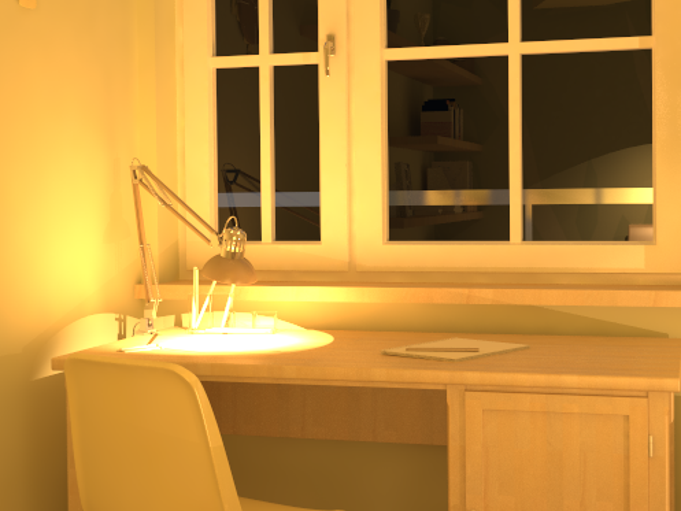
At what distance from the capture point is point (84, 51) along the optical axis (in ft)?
10.4

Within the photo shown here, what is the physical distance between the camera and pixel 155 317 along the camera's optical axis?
3.25 m

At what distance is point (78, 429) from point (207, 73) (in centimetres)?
142

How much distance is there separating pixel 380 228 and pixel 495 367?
93 centimetres

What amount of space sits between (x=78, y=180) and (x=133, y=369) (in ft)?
3.29

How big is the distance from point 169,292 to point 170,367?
48.1 inches

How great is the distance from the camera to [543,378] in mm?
2489

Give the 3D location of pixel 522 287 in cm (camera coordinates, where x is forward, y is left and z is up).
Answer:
(322, -48, -8)

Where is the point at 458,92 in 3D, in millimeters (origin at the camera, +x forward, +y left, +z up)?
(3372, -327, 454)

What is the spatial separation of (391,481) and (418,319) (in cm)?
45

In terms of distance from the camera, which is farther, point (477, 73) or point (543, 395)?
point (477, 73)

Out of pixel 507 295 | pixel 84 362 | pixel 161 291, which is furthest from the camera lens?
pixel 161 291

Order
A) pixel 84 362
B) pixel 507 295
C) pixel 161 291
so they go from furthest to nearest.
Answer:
pixel 161 291 > pixel 507 295 > pixel 84 362

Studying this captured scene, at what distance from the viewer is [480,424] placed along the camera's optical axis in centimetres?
254

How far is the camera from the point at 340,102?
3.44 meters

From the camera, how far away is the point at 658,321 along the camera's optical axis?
10.2 feet

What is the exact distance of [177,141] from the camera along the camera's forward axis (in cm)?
361

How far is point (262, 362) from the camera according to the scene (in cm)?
270

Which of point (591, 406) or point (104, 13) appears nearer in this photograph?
point (591, 406)

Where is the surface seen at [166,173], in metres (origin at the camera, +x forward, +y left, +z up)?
(3.54, 0.51, 0.24)

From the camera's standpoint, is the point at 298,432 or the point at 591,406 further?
the point at 298,432

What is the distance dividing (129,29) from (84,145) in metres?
0.44

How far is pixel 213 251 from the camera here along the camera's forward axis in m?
3.57
